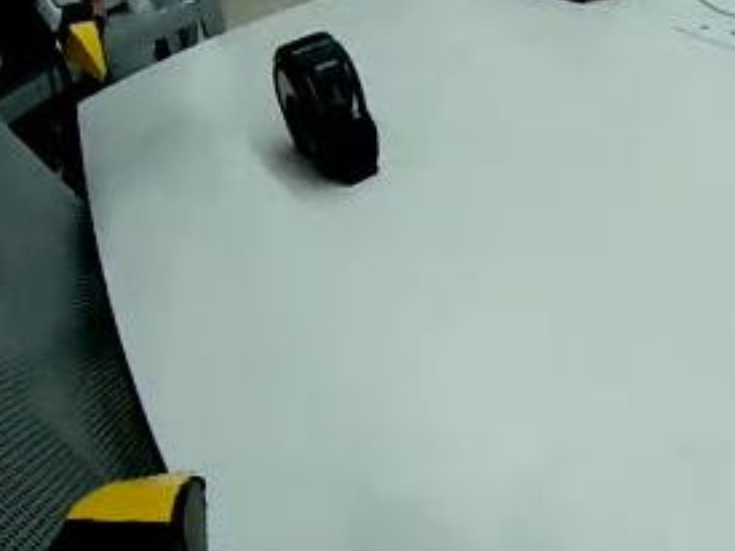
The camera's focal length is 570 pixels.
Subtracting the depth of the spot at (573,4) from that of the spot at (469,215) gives -257 millimeters.
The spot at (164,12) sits 1084 millimeters from the camera.
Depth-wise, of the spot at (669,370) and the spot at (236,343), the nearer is the spot at (669,370).
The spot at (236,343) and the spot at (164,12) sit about 1052 millimeters from each other.
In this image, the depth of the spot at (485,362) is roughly 259 millimeters.
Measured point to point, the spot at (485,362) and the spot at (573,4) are 534 millimeters apart.
